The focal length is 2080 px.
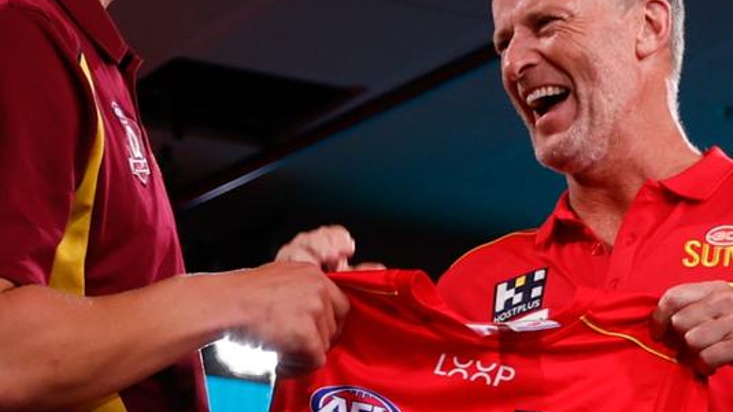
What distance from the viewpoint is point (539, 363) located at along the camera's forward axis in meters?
2.44

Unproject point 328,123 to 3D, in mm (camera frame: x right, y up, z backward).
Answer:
(-147, 316, -8001)

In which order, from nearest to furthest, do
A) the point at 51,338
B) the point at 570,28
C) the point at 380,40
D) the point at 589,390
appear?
the point at 51,338 < the point at 589,390 < the point at 570,28 < the point at 380,40

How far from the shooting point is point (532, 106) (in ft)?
9.82

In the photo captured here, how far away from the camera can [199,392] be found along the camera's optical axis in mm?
2052

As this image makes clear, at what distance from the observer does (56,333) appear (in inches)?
68.6

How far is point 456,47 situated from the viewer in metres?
7.47

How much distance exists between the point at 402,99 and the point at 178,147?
149cm

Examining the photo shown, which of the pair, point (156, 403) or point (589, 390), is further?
point (589, 390)

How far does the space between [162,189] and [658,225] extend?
882 millimetres

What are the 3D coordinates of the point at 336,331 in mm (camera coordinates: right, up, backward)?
(-31, -130, -2167)

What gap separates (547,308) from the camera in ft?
9.09

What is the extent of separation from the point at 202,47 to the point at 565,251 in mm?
4898

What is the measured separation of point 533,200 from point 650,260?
656 centimetres

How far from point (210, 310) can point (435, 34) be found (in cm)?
559

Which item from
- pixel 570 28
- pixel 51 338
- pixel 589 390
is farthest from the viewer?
pixel 570 28

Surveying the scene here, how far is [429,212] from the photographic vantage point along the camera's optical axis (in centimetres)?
947

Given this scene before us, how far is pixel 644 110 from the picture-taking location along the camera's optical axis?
9.64 ft

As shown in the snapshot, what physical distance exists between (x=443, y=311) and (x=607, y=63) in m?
0.62

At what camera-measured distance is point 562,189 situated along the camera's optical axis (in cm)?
883

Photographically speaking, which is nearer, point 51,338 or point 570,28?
point 51,338

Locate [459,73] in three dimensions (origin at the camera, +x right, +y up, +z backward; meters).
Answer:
(0.32, 0.46, -7.23)

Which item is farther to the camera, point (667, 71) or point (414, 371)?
point (667, 71)
